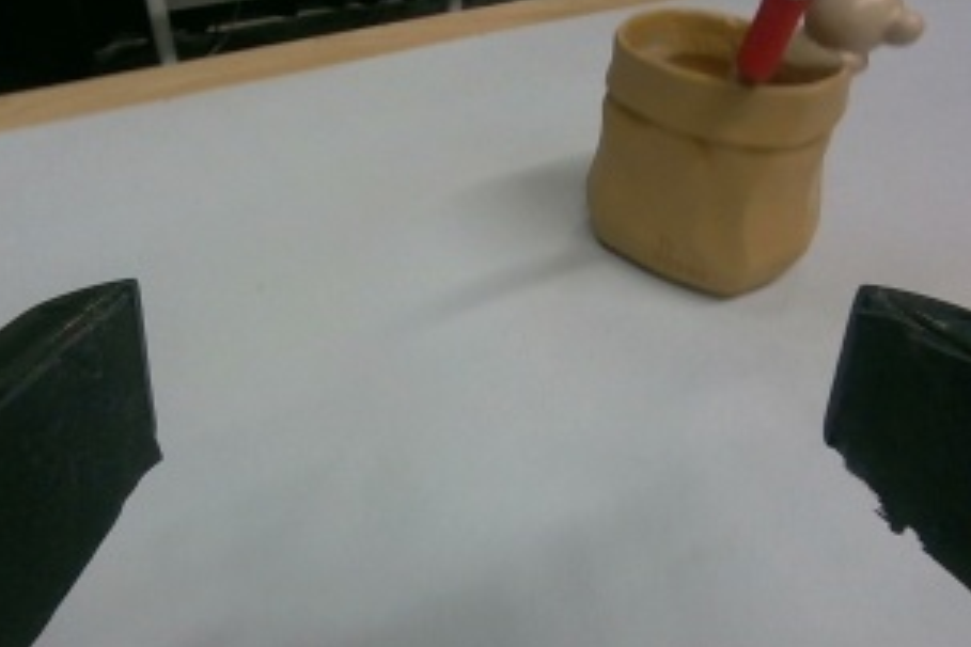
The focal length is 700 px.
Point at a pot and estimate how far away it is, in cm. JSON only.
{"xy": [713, 164], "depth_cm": 22.2}
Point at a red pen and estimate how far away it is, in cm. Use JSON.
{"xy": [780, 4], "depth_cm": 18.9}
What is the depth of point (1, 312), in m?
0.242
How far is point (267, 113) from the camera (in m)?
0.363
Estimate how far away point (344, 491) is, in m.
0.189
